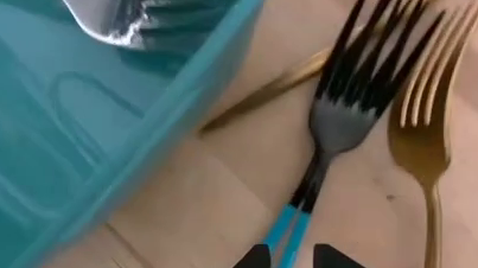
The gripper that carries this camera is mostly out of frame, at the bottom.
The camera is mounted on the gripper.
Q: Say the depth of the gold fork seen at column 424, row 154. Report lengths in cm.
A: 13.8
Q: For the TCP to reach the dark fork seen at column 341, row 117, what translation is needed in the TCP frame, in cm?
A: 1.8 right, then 3.2 up, then 4.2 forward
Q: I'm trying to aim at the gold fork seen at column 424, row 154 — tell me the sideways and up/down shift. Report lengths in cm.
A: 4.8 right, then 2.0 up
